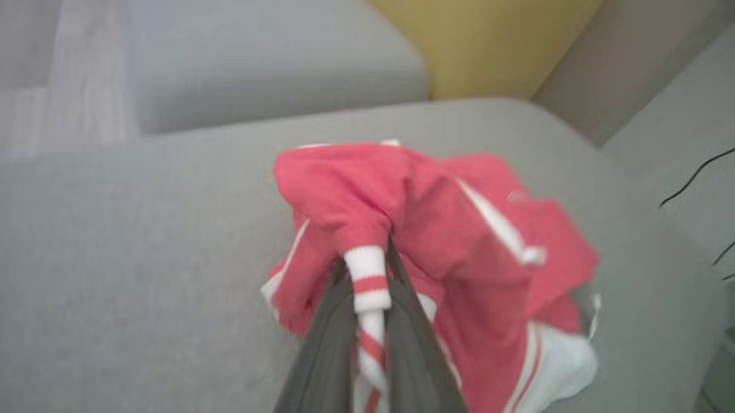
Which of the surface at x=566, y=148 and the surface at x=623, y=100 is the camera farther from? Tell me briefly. Farther: the surface at x=623, y=100
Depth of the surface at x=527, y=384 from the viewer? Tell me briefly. That's 6.6 in.
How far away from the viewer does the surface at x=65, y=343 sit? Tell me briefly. Approximately 6.2 in.
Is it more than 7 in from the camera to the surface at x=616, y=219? yes
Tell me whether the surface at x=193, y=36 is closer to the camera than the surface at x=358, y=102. yes
